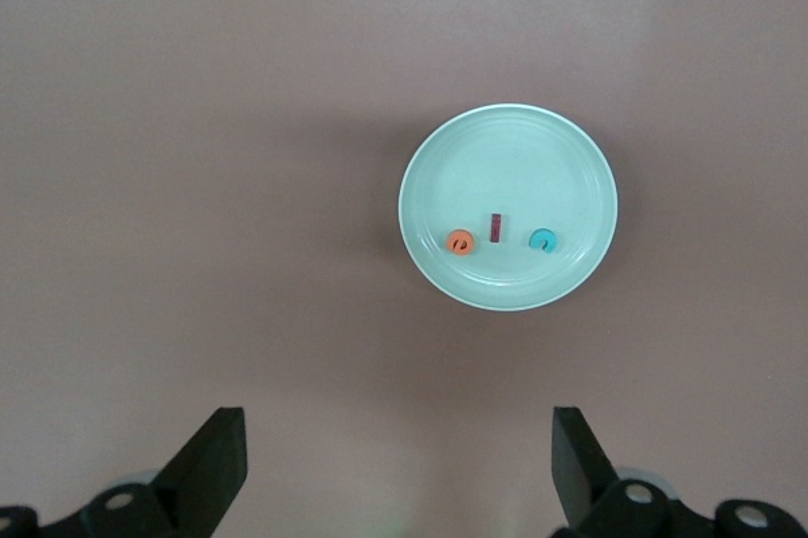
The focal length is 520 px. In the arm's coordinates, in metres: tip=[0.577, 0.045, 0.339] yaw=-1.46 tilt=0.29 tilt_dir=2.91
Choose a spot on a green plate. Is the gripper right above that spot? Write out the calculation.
Green plate: pixel (510, 150)
Spot straight below the gripper: (457, 160)
Offset right in the image ≈ 0.048 m
Offset up in the image ≈ 0.010 m
Image right, in the arm's axes = (cos(yaw), sin(yaw)) = (cos(-1.46), sin(-1.46)) = (0.111, -0.994)
Image up, in the arm's axes = (-sin(yaw), cos(yaw)) = (0.994, 0.111)
Move = offset right · image right + offset up · image up = 0.048 · (0.111, -0.994) + 0.010 · (0.994, 0.111) = (0.015, -0.047) m
Target = tip + move = (0.577, 0.045) + (0.015, -0.047) = (0.592, -0.002) m
Distance to move = √(0.015² + (-0.047)²) = 0.049 m
Lined up (within 0.02 m)? 0.049 ≥ 0.02, so no
